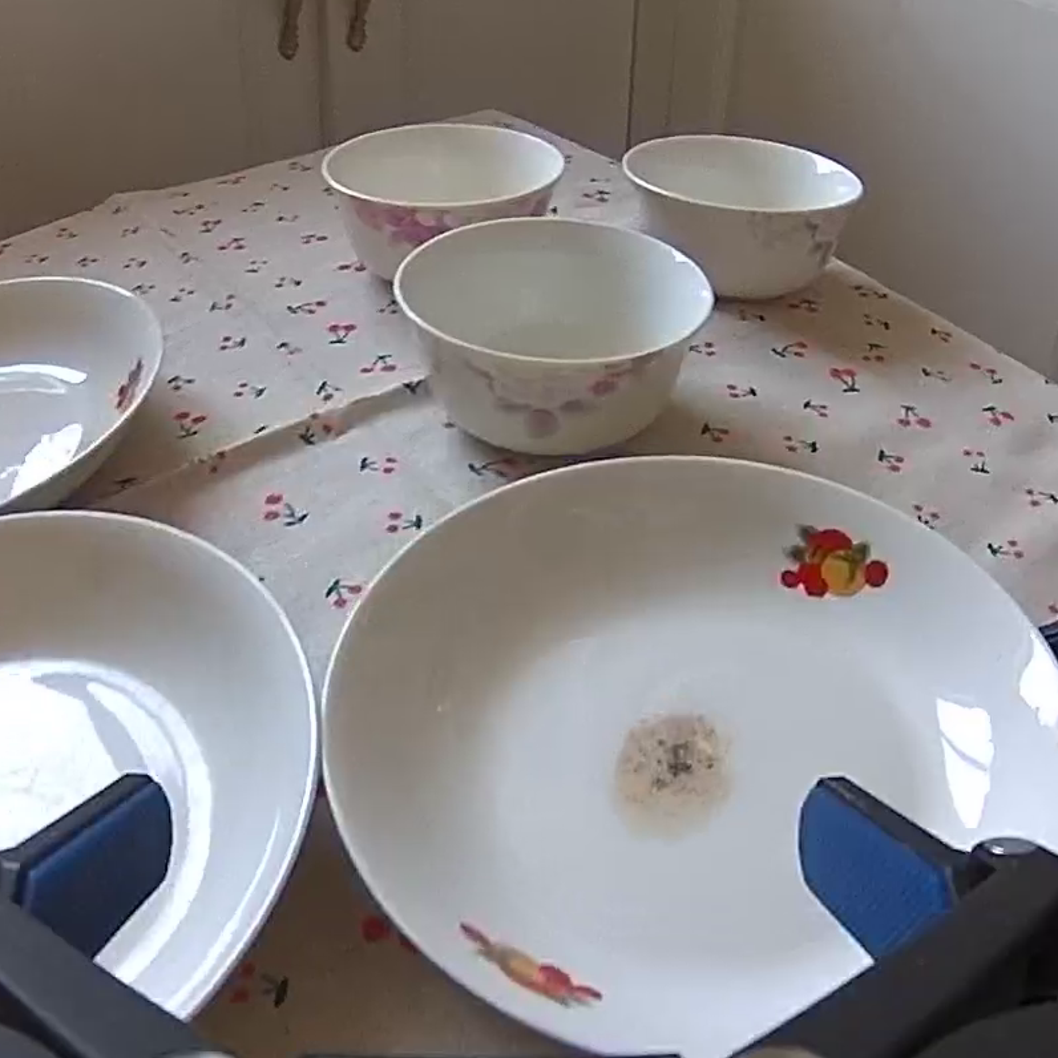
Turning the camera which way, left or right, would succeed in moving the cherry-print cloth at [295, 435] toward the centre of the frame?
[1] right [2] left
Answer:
2
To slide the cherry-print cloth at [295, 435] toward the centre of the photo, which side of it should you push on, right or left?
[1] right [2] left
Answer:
2
